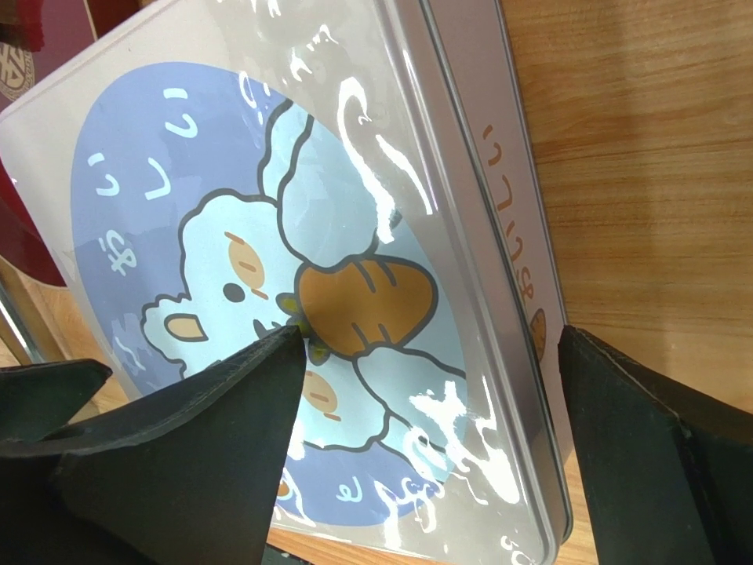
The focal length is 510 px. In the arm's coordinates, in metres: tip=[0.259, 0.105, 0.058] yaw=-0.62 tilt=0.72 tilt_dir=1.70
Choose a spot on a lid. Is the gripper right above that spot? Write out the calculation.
Lid: pixel (289, 236)
Where the gripper would land: (428, 338)
Offset right in the picture ≈ -0.031 m
Offset up in the picture ≈ 0.033 m
Picture right, in the arm's axes = (cos(yaw), sin(yaw)) = (cos(-0.62), sin(-0.62)) = (0.814, -0.581)
Picture up, in the arm's axes = (-sin(yaw), cos(yaw)) = (0.581, 0.814)
Move = offset right × picture right + offset up × picture up = -0.031 × (0.814, -0.581) + 0.033 × (0.581, 0.814) = (-0.006, 0.045) m
Target = tip + move = (0.259, 0.105) + (-0.006, 0.045) = (0.253, 0.150) m
Length of the move = √((-0.006)² + 0.045²) = 0.045 m
Lined up (within 0.02 m)? 0.045 ≥ 0.02, so no
